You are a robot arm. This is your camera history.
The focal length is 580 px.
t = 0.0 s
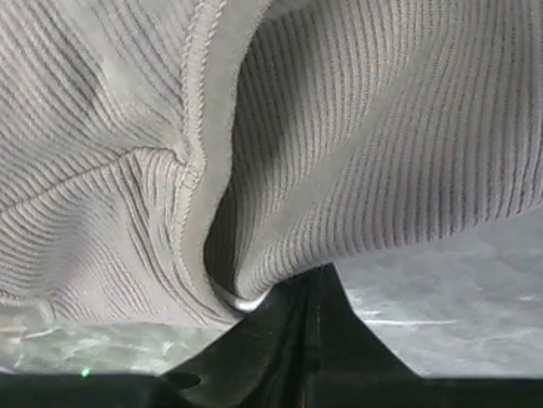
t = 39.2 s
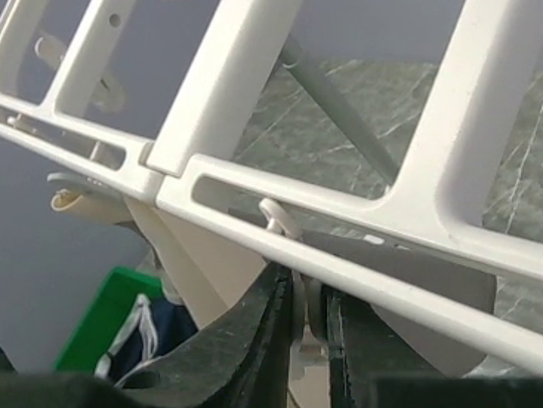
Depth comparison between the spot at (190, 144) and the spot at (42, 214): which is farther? spot at (42, 214)
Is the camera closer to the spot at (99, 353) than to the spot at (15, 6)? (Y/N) N.
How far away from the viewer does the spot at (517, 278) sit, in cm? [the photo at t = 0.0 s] 14.0
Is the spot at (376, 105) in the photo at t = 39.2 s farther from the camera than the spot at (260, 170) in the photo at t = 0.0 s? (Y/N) Y.
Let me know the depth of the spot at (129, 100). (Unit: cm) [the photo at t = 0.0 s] 11.9
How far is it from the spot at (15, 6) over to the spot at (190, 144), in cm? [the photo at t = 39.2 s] 17.7
